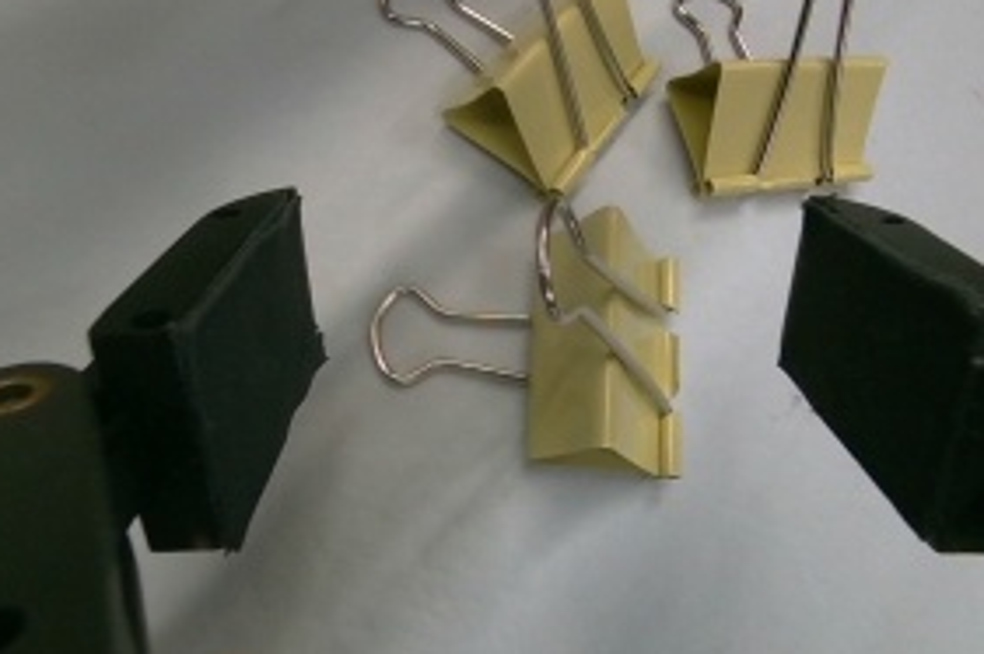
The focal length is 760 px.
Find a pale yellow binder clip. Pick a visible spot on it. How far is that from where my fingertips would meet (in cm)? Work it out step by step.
Where the fingertips would meet: pixel (533, 284), depth ≈ 10.8 cm
Pale yellow binder clip: pixel (600, 379), depth ≈ 11.9 cm
Ahead = object depth - fingertip depth = 11.9 - 10.8 = 1.1 cm
Right of the fingertips ≈ 1.1 cm
Down from the fingertips ≈ 1.4 cm
Total distance = √(ahead² + right² + down²) = √(1.1² + 1.1² + 1.4²) = 2.1 cm
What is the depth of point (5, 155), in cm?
12.6
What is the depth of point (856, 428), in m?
0.095
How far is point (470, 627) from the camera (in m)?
0.120
